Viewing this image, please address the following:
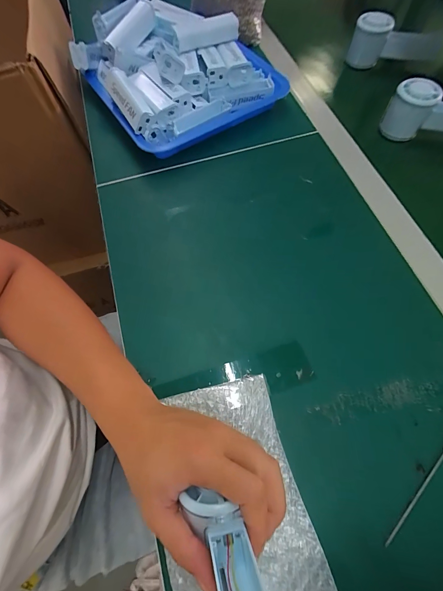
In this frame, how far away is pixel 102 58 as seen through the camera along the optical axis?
474 millimetres

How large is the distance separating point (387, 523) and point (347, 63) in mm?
692

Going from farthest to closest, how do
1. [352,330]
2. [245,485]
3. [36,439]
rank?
[352,330] → [36,439] → [245,485]

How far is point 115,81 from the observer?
15.75 inches

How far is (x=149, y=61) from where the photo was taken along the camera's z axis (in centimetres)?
45.3

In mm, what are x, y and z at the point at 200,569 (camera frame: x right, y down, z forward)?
(-13, 172, 167)

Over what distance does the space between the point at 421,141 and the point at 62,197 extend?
623 mm

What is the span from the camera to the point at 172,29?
0.454 metres

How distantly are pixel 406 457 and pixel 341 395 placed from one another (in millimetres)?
73

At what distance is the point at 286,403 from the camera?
10.88 inches

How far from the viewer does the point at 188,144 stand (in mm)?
413

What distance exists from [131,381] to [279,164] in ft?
1.193

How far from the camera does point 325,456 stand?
0.261 meters

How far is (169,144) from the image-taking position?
16.04 inches

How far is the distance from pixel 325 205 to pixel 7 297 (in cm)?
39.6

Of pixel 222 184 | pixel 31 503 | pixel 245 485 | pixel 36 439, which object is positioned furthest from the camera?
pixel 222 184

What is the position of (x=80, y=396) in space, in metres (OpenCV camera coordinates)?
(-0.131, 0.094, 0.246)

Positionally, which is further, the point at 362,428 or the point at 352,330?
the point at 352,330

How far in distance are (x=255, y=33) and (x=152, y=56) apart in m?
0.226

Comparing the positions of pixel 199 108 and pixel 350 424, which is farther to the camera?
pixel 199 108

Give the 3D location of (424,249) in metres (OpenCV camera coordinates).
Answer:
(0.253, -0.056, 0.358)

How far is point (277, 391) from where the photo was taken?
28.1cm

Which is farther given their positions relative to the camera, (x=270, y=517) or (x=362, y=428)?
(x=362, y=428)
